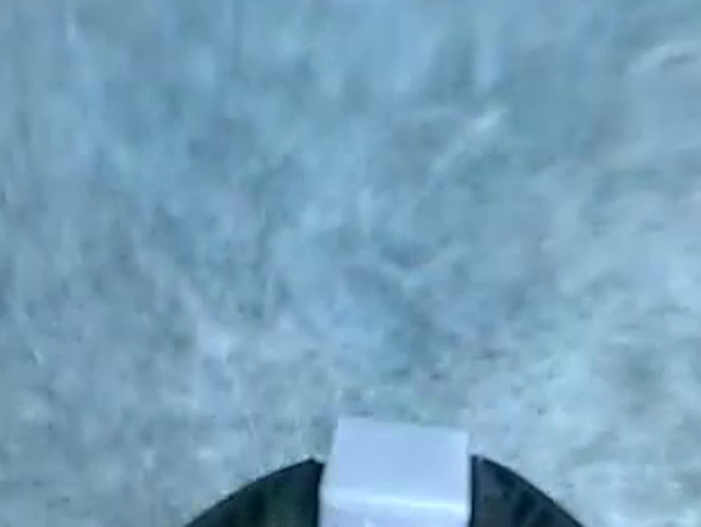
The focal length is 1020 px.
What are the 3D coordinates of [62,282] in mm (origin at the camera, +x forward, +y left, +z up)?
(159, 43, -3)

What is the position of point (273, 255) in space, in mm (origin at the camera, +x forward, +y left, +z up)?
(156, 12, 1)

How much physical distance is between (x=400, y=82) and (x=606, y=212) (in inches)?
1.43

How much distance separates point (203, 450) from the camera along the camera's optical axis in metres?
0.165

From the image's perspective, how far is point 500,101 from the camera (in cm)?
14.8

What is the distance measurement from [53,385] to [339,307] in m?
0.046

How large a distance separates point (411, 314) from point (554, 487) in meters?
0.038

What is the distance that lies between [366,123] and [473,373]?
0.042 m

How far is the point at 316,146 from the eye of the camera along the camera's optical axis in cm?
15.1

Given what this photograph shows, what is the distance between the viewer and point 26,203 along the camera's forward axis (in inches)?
6.13

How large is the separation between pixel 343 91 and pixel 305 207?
1.8 cm

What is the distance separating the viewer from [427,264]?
0.155 meters

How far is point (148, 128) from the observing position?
15.2 cm

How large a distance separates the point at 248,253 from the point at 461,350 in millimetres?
36

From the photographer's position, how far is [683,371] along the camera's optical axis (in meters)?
0.158

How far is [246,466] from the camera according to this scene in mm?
166

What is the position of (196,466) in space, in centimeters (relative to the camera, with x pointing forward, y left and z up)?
(16.6, 2.5, -3.3)

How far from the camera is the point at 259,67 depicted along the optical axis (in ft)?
0.486
